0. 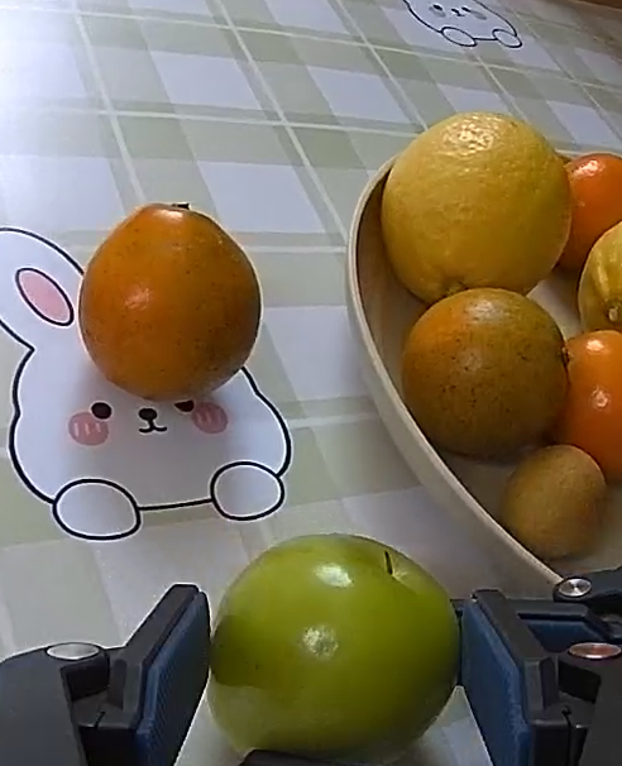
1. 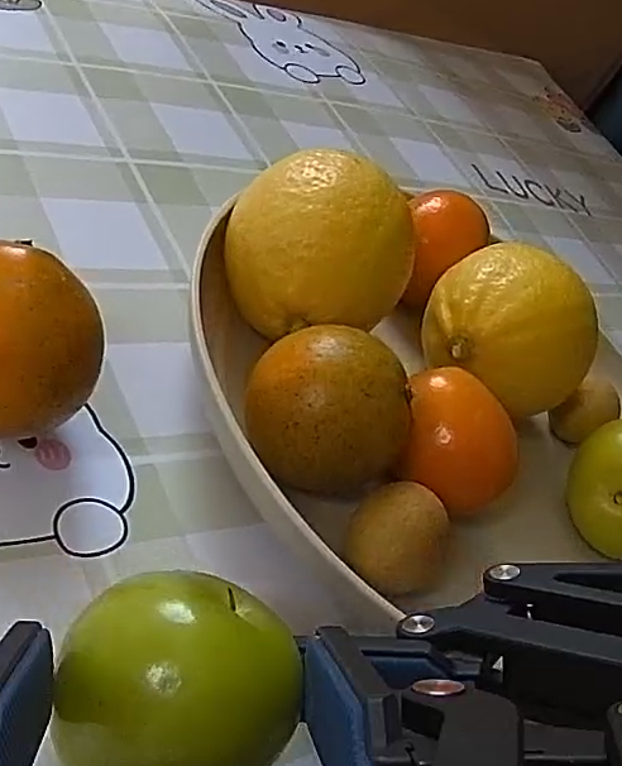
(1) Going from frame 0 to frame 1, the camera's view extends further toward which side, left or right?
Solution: right
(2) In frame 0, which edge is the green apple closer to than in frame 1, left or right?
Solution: right
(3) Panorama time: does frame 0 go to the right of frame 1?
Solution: no
